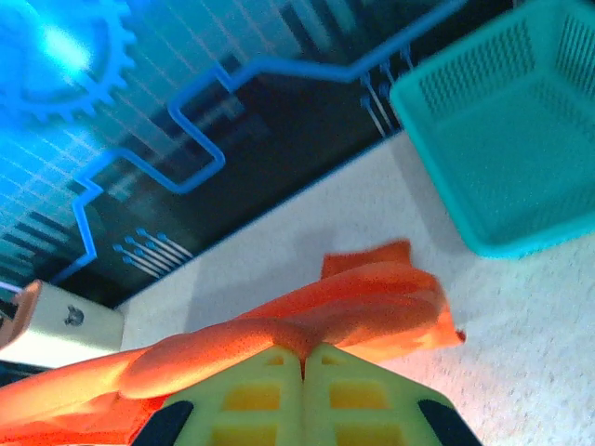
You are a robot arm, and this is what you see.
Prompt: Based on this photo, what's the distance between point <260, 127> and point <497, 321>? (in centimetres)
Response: about 46.6 cm

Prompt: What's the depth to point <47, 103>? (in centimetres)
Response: about 53.9 cm

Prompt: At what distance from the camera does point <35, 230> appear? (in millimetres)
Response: about 709 mm

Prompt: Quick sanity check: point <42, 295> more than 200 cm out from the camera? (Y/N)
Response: N

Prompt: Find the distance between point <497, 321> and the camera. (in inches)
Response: about 17.2 in

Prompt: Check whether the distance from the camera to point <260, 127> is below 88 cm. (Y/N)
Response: Y

